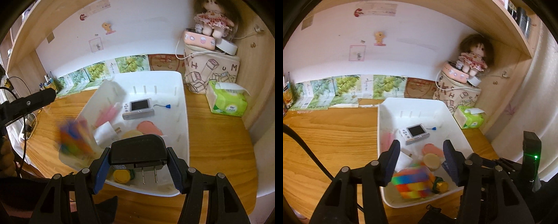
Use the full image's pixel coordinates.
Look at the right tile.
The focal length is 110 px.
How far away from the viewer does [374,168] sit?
0.226ft

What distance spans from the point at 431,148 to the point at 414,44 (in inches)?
16.12

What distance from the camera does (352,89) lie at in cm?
42.2

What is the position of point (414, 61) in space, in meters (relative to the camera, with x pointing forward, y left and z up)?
(0.425, 0.027, 0.239)

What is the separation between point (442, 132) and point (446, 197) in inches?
9.61

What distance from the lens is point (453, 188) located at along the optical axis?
0.244 m

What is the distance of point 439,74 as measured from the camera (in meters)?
0.503

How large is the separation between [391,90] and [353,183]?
481 mm

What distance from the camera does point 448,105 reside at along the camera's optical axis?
468 mm

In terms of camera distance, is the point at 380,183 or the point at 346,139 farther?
the point at 346,139

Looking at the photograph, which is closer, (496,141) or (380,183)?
(380,183)

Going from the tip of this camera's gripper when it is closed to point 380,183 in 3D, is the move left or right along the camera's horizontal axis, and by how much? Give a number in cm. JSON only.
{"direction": "left", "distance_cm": 3.0}

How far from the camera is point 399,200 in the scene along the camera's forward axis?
0.641 feet

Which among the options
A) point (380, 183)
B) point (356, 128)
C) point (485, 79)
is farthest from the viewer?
point (485, 79)

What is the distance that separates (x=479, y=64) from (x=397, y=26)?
14.83 inches

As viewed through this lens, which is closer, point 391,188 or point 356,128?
point 391,188

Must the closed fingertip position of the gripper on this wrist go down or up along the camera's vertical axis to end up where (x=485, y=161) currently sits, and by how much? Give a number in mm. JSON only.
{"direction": "down", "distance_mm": 71}

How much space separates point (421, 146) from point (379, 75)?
0.344 meters

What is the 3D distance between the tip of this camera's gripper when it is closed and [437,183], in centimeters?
15.8

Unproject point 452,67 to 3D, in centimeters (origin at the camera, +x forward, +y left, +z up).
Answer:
(39.9, -13.3, 19.9)

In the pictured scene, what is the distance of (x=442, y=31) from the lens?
350 mm

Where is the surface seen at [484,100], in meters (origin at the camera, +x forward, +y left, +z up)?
(0.459, -0.319, 0.072)

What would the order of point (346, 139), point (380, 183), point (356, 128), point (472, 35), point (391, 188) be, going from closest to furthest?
point (380, 183), point (391, 188), point (346, 139), point (356, 128), point (472, 35)

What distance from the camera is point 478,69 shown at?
1.230 ft

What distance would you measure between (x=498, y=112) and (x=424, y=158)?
391 mm

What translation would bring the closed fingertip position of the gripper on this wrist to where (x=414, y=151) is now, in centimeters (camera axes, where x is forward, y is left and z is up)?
(18.8, 2.0, -8.1)

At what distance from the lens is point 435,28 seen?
33.5 centimetres
